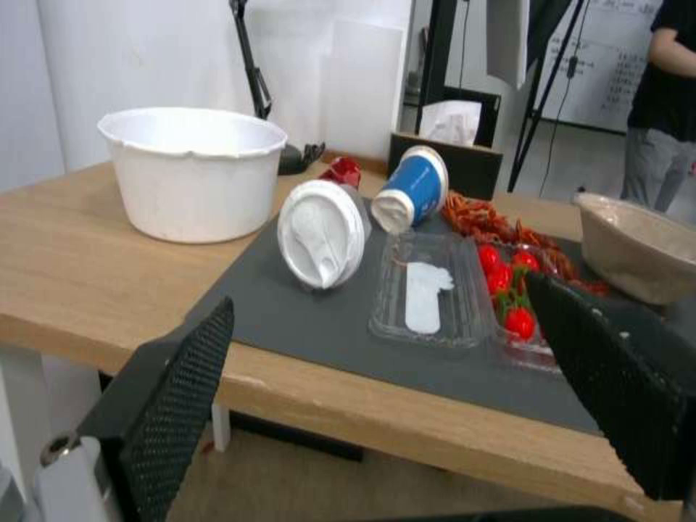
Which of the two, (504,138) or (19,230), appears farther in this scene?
(504,138)

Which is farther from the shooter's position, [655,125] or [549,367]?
[655,125]

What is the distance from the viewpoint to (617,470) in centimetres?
24.5

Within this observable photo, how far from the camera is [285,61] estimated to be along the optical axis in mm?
834

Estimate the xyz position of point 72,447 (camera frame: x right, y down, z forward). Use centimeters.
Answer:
(-5.1, 2.5, 6.5)

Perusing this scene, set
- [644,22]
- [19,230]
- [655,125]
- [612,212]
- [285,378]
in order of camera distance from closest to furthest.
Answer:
1. [285,378]
2. [19,230]
3. [612,212]
4. [655,125]
5. [644,22]

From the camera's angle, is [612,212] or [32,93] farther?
[32,93]

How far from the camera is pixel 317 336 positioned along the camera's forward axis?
0.32 m

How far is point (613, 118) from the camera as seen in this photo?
2.31m

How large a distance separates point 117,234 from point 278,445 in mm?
896

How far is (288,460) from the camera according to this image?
1.15 m

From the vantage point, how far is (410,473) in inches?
45.82

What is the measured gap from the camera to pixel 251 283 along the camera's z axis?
378mm

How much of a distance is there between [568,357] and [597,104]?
2.83 meters

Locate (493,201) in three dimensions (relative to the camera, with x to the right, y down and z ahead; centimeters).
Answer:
(31.3, -10.3, 75.6)

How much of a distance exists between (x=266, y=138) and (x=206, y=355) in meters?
0.48

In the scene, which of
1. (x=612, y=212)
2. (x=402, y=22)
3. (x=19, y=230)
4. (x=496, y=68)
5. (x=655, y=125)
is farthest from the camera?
(x=655, y=125)

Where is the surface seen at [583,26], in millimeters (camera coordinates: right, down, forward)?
(1473, -1121, 2175)

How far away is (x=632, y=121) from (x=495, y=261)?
2.07 meters

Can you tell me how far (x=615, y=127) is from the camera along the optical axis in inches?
91.74

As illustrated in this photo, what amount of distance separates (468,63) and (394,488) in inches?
89.06

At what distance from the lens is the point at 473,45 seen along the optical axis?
2.48 meters

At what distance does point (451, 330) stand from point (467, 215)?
0.26m
